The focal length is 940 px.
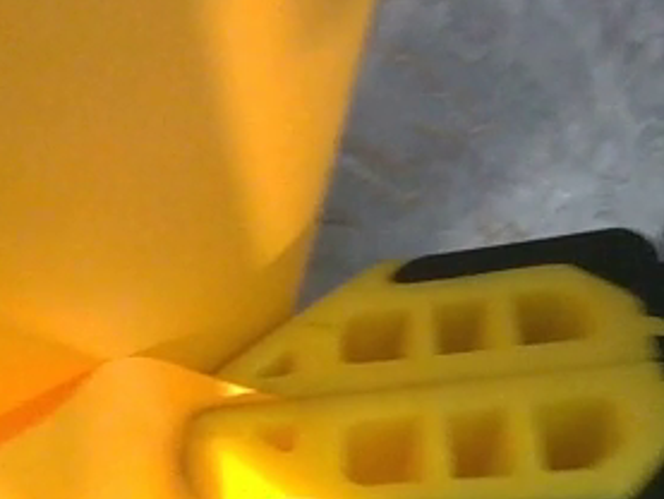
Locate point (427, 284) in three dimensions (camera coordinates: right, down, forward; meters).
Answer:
(0.014, 0.005, 0.141)

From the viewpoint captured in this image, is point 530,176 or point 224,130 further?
point 530,176

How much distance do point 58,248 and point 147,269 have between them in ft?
0.051

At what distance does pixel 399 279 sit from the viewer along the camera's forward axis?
0.470ft

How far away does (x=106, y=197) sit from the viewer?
0.113 m

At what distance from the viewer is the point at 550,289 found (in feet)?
0.442

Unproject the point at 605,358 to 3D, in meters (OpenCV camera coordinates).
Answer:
(0.035, 0.014, 0.124)

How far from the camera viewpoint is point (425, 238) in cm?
18.4

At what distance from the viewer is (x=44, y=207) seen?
10.6 cm

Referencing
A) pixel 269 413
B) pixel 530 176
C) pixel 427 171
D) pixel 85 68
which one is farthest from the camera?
pixel 530 176

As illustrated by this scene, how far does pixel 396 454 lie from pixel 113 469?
36mm

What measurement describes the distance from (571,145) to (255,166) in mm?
120

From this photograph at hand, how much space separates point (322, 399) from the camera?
12.6cm

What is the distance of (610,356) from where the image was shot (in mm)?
124

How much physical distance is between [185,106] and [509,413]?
56mm

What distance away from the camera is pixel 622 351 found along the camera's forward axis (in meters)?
0.125

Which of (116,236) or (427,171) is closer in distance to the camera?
(116,236)

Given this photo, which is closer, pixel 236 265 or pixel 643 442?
pixel 643 442

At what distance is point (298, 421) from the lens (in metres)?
0.125

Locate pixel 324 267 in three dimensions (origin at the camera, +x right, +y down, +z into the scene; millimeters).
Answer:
(-2, 3, 158)

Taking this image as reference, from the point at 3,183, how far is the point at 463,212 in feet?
0.367

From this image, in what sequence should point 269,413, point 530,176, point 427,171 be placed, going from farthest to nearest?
point 530,176, point 427,171, point 269,413

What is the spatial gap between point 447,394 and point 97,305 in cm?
4.6
